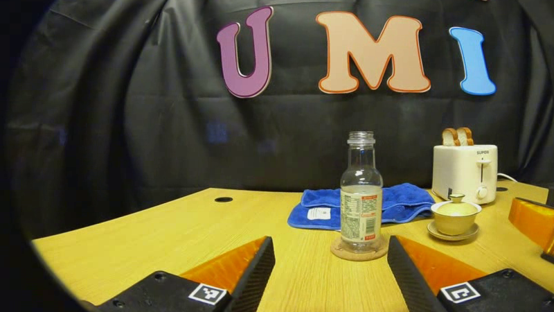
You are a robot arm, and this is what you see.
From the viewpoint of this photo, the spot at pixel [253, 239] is 37 cm away.
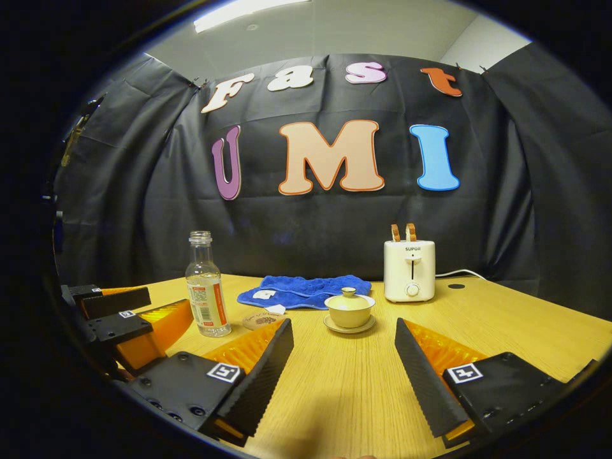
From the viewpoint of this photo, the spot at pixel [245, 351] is 10 cm away.
